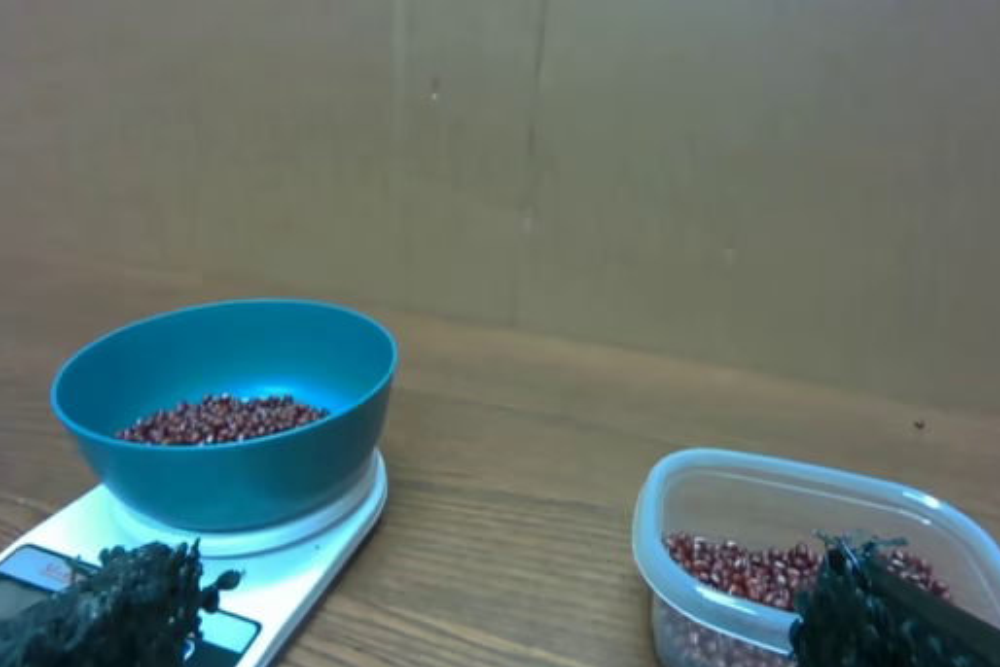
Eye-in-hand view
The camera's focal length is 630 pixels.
If this photo were printed and then turned round through a full circle, which side would the scale at [290, 555] be on, left or right?

Left

Sliding the blue bowl at [261, 347] straight sideways out of the frame, which way is the longer trip, right or left?

Right

